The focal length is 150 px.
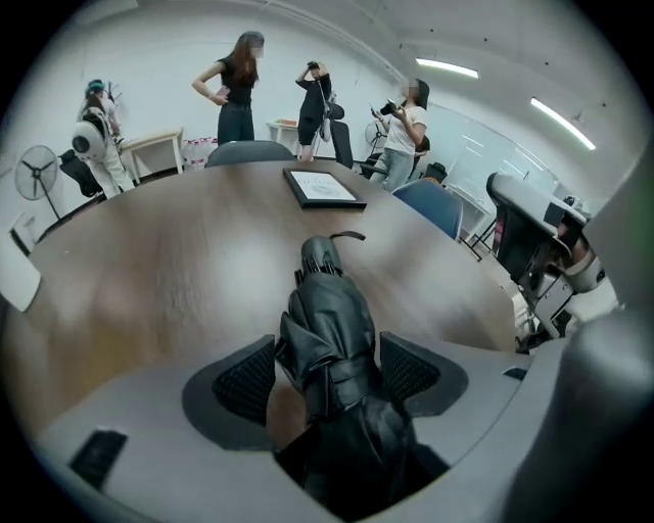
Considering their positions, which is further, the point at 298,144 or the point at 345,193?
the point at 298,144

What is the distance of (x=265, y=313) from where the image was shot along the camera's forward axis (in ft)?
0.45

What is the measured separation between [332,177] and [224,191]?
28.6cm

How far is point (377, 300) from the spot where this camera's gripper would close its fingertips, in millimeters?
86

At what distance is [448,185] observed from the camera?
2.38m

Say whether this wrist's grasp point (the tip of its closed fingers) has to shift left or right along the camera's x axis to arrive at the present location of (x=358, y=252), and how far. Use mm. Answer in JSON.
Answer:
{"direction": "right", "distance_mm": 37}

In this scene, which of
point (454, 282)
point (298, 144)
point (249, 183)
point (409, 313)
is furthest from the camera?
point (298, 144)

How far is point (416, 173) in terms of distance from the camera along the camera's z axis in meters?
3.33

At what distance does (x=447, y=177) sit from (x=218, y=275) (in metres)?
4.61

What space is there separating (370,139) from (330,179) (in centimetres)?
440.2

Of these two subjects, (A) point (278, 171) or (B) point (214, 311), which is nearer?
(B) point (214, 311)

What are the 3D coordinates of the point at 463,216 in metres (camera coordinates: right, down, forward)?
(3.190, -1.056, 2.889)

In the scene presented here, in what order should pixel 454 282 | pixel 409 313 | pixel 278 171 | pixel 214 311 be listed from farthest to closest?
pixel 278 171
pixel 454 282
pixel 409 313
pixel 214 311

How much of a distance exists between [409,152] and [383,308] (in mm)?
1535

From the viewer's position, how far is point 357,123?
116.15 inches

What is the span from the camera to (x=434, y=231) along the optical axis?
1.176ft

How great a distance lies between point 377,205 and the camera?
1.203 ft

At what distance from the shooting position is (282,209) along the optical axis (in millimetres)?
259

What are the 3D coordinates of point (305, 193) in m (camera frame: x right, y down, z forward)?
(-0.046, -0.137, 0.298)

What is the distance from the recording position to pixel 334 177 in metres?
0.42

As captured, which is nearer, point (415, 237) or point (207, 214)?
point (207, 214)

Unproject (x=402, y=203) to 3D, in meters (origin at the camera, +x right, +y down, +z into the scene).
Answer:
(0.227, -0.175, 0.432)

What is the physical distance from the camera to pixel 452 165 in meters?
2.74

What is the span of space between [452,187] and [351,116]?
2.69 metres

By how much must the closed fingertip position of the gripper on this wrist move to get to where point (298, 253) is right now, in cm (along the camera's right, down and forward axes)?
(-4.6, -6.2, 8.9)

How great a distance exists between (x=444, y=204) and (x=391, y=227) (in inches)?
26.04
